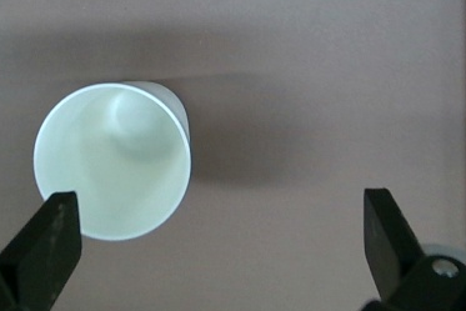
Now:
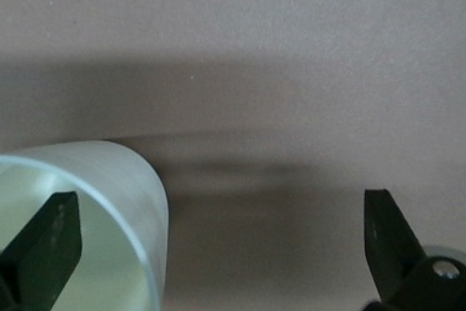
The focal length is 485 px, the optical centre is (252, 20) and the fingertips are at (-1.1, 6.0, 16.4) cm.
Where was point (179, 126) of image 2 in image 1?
[193, 72]
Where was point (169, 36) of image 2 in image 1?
[185, 16]
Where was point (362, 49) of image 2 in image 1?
[307, 23]
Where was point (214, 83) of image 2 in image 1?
[214, 45]
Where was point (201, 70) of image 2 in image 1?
[206, 37]
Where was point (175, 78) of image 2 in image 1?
[189, 42]
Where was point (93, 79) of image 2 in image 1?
[138, 43]
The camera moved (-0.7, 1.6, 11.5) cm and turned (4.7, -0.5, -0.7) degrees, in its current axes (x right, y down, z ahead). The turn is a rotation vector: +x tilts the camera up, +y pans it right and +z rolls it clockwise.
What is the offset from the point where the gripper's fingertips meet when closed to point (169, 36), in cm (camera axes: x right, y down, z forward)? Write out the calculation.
In image 1: (185, 16)
Lens distortion: small
With the camera's turn undone = (185, 16) rotated by (-4.7, 0.5, 0.7) degrees = (189, 55)
Parallax in x = 189 - 169 = 20 px
Pixels from centre = 189 - 252 = -63 px
Depth = (focal length · move right - pixels from centre · move ahead) / parallax = (485 · (-0.7) - (-63) · 11.5) / 20 = (-339.5 - (-724.5)) / 20 = 385 / 20 = 19.2 cm
Right of the camera = (x - centre x) · depth / focal length = (169 - 252) · 19.2 / 485 = -3.3 cm
Down from the camera = (y - centre y) · depth / focal length = (36 - 20) · 19.2 / 485 = 0.6 cm
Offset = (right, down, depth) - fingertips = (-3.3, 0.6, 19.2) - (-1.1, 6.0, 16.4) = (-2.2, -5.4, 2.8) cm
Between the fingers? no
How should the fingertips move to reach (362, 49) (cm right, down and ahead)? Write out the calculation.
In image 1: (307, 23)
Lens distortion: small
With the camera's turn undone = (307, 23) rotated by (-4.7, 0.5, 0.7) degrees = (311, 64)
Parallax in x = 311 - 362 = -51 px
Pixels from centre = 311 - 252 = 59 px
Depth = (focal length · move right - pixels from centre · move ahead) / parallax = (485 · (-0.7) - 59 · 11.5) / (-51) = (-339.5 - 678.5) / (-51) = -1018 / (-51) = 20.0 cm
Right of the camera = (x - centre x) · depth / focal length = (362 - 252) · 20.0 / 485 = 4.5 cm
Down from the camera = (y - centre y) · depth / focal length = (49 - 20) · 20.0 / 485 = 1.2 cm
Offset = (right, down, depth) - fingertips = (4.5, 1.2, 20.0) - (-1.1, 6.0, 16.4) = (5.6, -4.8, 3.6) cm
Between the fingers? no
